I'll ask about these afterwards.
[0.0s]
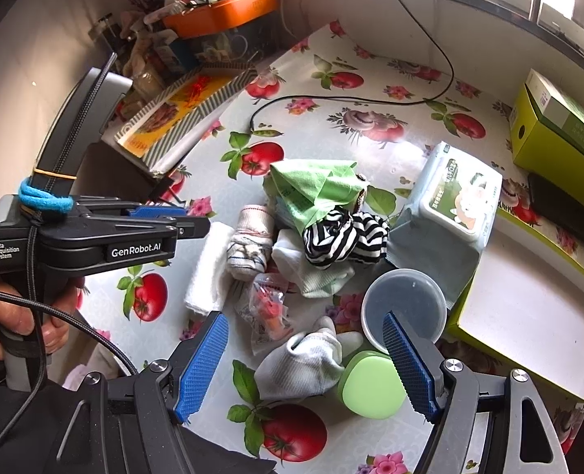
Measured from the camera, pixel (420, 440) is 16 cm away.
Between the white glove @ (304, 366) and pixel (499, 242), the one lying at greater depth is pixel (499, 242).
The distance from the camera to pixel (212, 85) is 52 cm.
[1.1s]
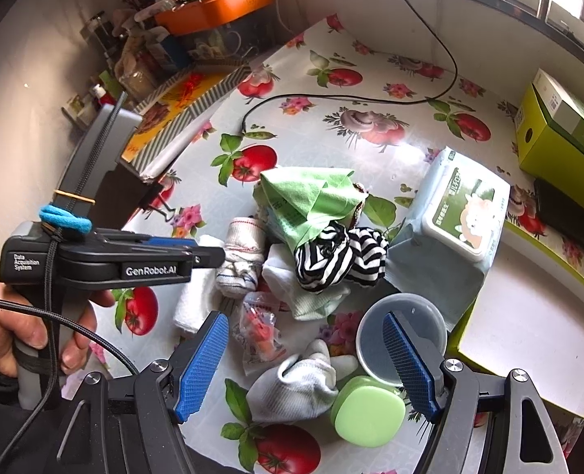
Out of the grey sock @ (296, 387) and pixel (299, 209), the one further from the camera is pixel (299, 209).
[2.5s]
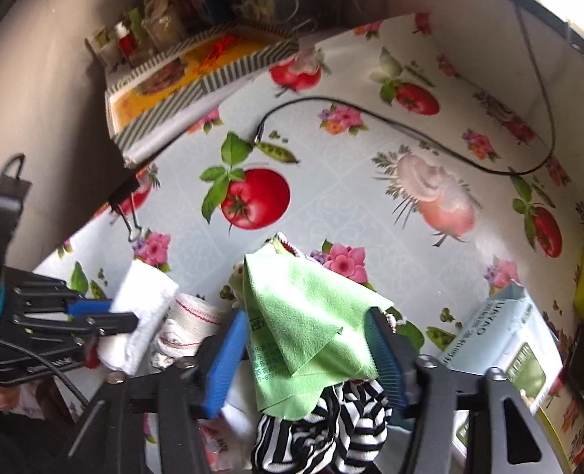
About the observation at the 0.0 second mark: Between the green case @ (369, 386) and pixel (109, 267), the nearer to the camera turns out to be pixel (109, 267).
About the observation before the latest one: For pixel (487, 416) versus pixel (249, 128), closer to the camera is pixel (487, 416).
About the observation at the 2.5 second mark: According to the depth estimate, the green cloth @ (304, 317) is 13 cm from the camera.
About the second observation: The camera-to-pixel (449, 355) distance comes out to 19 cm.
